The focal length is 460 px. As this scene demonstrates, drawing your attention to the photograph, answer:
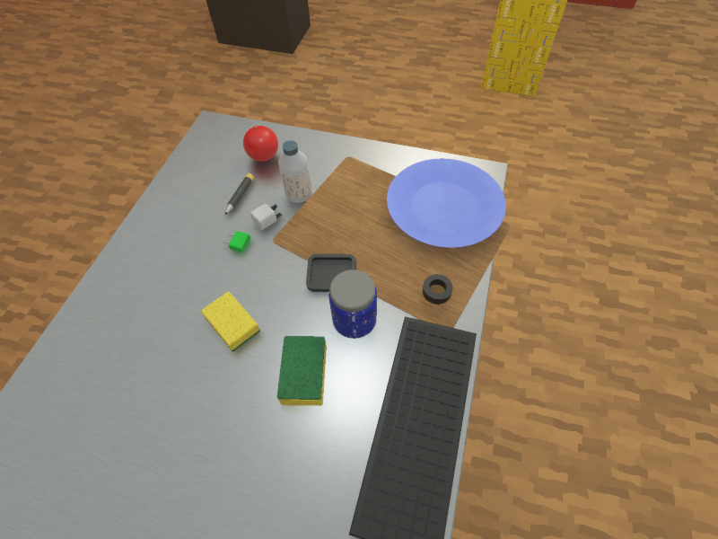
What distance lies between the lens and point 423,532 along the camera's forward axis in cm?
64.6

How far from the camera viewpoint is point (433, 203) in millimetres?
993

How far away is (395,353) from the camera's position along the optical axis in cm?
79.9

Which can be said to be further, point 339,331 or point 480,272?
point 480,272

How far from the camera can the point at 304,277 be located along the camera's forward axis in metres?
0.904

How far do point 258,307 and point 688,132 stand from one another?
226.2cm

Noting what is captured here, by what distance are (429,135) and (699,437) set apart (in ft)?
5.091

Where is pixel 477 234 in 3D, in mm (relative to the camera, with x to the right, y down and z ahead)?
(238, -72, 931)

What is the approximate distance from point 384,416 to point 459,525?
30.46 inches

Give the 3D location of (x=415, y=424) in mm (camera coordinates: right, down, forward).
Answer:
(89, 244, 727)

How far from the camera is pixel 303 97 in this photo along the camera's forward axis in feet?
7.734

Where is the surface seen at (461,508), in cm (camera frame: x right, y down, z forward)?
(29.3, 68.3, 131.5)

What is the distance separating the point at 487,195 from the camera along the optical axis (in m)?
0.990

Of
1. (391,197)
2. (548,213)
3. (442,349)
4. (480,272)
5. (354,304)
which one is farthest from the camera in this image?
(548,213)

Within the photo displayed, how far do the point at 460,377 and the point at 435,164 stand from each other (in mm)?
494

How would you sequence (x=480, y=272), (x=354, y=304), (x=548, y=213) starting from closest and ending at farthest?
(x=354, y=304)
(x=480, y=272)
(x=548, y=213)

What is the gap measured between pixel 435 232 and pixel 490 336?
78.6 centimetres

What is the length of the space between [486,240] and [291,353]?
457mm

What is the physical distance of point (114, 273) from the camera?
919 millimetres

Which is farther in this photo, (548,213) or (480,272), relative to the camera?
(548,213)

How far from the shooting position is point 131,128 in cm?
225.5

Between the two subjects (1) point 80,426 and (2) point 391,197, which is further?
(2) point 391,197

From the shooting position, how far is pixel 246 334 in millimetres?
813
